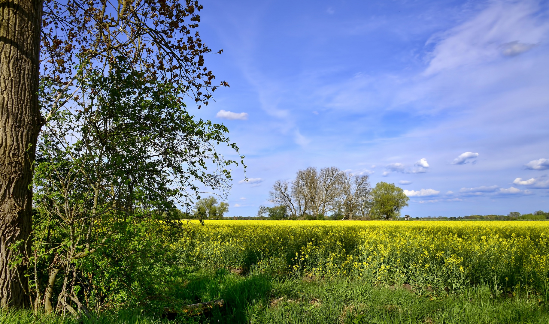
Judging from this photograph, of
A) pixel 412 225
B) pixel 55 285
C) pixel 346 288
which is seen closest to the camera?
pixel 55 285

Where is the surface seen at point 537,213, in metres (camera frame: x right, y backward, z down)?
(35.61, -39.75, 6.93)

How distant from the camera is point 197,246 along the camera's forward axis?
9703mm

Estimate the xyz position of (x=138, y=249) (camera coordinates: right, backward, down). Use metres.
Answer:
(-1.90, -4.11, 1.22)

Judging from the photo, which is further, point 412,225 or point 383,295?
point 412,225

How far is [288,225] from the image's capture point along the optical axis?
2036 cm

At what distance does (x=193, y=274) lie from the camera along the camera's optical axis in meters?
6.90

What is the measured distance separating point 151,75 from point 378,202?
2136 inches

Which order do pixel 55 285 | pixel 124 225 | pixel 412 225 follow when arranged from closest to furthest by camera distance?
pixel 124 225 < pixel 55 285 < pixel 412 225

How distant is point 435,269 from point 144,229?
20.6ft

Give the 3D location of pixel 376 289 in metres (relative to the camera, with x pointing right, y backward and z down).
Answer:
(2.06, -5.93, 2.57)

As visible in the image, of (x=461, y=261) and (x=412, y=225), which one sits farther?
(x=412, y=225)

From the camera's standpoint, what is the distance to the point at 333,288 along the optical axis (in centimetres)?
581

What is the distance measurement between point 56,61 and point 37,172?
12.1ft

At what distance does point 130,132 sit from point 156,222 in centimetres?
157

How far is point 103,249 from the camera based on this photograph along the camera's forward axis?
417 cm

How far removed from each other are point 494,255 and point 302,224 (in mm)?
15082

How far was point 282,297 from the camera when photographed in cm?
581

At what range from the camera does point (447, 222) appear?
930 inches

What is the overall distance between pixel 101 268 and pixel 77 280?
1287mm

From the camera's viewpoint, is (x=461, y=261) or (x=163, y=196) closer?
(x=163, y=196)

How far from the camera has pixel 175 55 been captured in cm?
648

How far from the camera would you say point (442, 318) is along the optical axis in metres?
4.50
